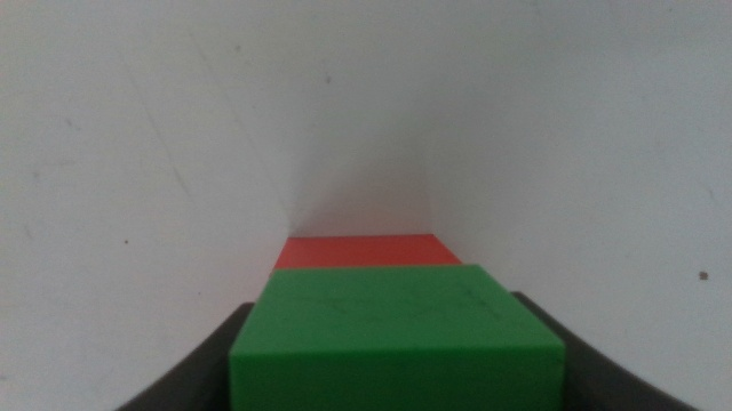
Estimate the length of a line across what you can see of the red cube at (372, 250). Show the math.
True span: about 5.3 cm
Opposite edges: (281, 253), (448, 249)
Span in pixels = sqrt((448 - 281)^2 + (253 - 249)^2) = 167 px
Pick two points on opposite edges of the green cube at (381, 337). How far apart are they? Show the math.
True span: about 5.6 cm
Opposite edges: (237, 337), (558, 337)
Span in pixels = 558 - 237 = 321 px
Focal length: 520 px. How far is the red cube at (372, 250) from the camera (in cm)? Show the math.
Distance from the camera = focal length * true span / span in pixels = 520 * 5.3 / 167 = 16.5 cm
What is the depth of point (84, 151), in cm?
16.6
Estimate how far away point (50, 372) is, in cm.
17.5
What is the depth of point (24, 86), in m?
0.16
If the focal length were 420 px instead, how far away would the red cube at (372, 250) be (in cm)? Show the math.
Distance from the camera = focal length * true span / span in pixels = 420 * 5.3 / 167 = 13.3 cm
